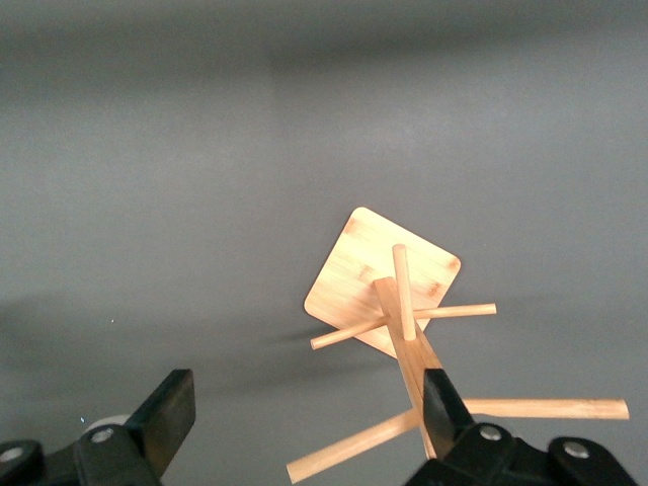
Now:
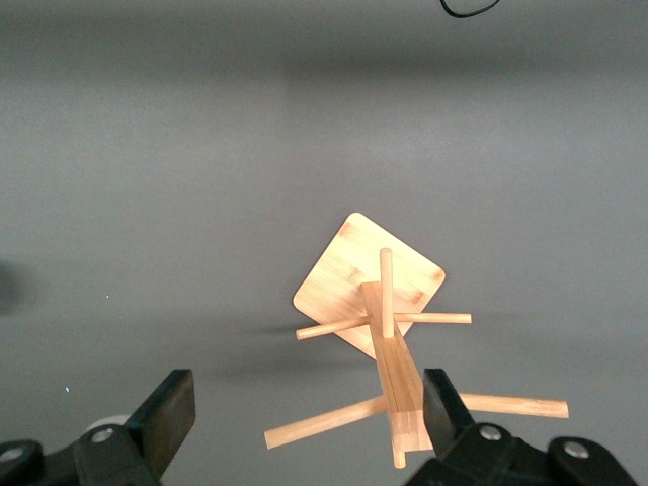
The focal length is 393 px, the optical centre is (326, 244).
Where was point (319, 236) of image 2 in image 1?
[324, 236]
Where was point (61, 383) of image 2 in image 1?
[75, 414]
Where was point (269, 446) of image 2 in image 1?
[293, 480]
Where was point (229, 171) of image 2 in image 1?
[223, 178]
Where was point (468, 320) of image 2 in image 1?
[492, 310]
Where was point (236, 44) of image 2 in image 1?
[216, 43]
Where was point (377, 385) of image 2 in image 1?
[400, 384]
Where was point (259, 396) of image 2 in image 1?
[279, 407]
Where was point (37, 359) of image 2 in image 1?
[48, 392]
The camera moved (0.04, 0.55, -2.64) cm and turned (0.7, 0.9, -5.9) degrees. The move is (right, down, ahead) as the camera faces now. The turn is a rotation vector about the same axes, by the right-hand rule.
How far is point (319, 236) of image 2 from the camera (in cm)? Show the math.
In image 1: (324, 236)
Lens distortion: small
Without the rotation = (324, 236) rotated by (-0.7, -0.9, 5.9) degrees = (318, 240)
Disparity in y = 240 − 236 = 4 px, too small to triangulate
Depth by eye ≈ 55.3 cm
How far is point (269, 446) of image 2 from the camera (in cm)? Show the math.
In image 1: (293, 480)
Lens distortion: small
Without the rotation = (293, 480) rotated by (-0.7, -0.9, 5.9) degrees = (262, 482)
Disparity in y = 482 − 446 = 36 px
Pixels from centre = 482 − 244 = 238 px
Depth = (focal length × move down − pixels from centre × move ahead) ÷ disparity = (393 × 0.55 − 238 × (-2.64)) ÷ 36 = (216.15 − (-628.32)) ÷ 36 = 844.47 ÷ 36 = 23.5 cm
